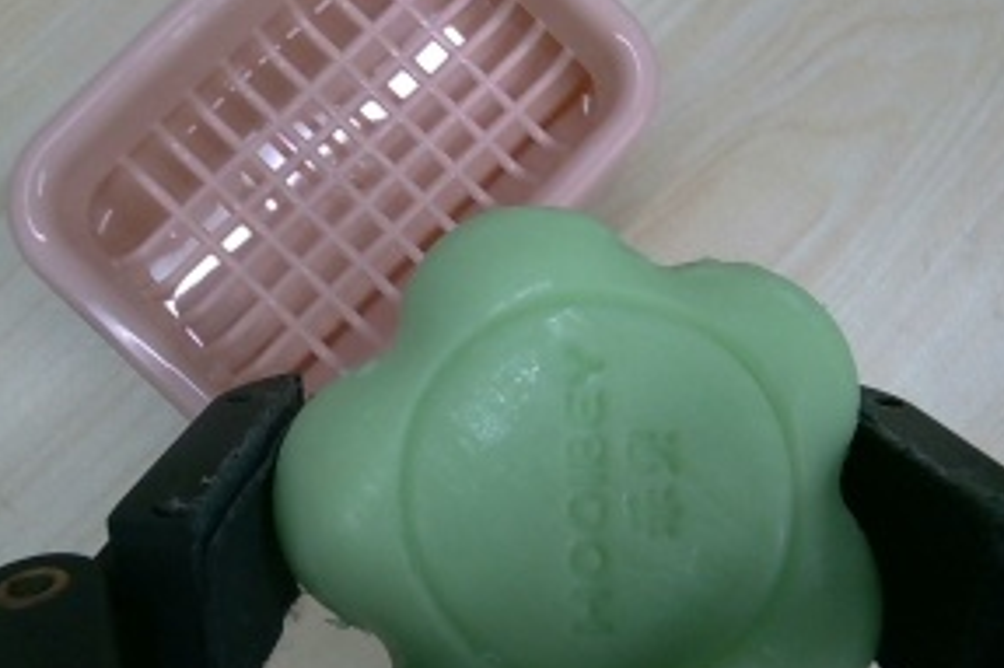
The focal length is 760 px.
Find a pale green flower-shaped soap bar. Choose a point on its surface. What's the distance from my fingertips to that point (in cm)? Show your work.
Where the fingertips would meet: pixel (555, 421), depth ~ 11.2 cm
Pale green flower-shaped soap bar: pixel (578, 498), depth ~ 7.4 cm
Ahead = object depth - fingertip depth = 7.4 - 11.2 = -3.8 cm
Right of the fingertips ~ -0.1 cm
Down from the fingertips ~ 0.5 cm
Straight-line distance = sqrt(ahead**2 + right**2 + down**2) = sqrt((-3.8)**2 + (-0.1)**2 + 0.5**2) = 3.8 cm
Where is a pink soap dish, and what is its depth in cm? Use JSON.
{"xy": [323, 152], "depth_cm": 17.4}
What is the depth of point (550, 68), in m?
0.173
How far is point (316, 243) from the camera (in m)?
0.172
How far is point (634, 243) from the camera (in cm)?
18.9
